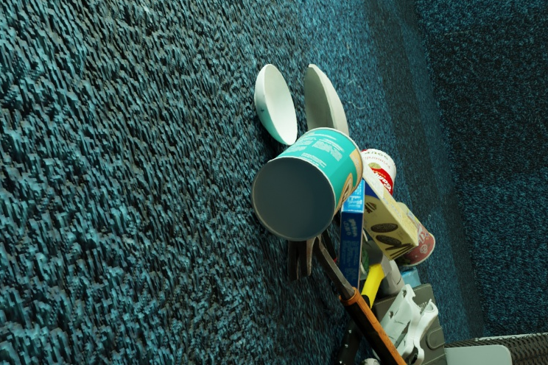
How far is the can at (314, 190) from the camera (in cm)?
81.9
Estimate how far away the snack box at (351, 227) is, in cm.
99.4
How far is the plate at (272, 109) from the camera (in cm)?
86.6
